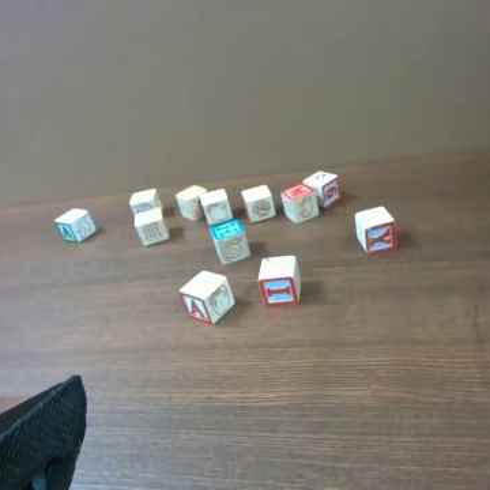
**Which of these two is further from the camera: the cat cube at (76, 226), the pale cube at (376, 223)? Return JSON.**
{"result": "cat cube"}

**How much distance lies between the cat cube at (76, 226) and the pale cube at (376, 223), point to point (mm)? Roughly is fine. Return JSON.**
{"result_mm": 365}

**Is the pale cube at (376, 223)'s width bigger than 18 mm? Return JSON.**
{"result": true}

